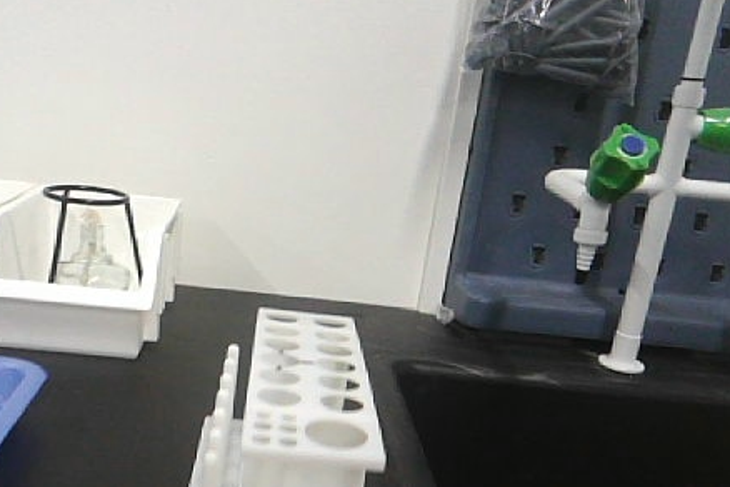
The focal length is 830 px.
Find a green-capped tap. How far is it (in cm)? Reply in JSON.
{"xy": [624, 159], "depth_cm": 60.2}
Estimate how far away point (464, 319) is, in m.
0.89
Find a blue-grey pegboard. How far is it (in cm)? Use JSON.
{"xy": [727, 286], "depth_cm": 95.2}
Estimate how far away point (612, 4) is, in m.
0.81
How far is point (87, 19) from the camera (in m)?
0.90
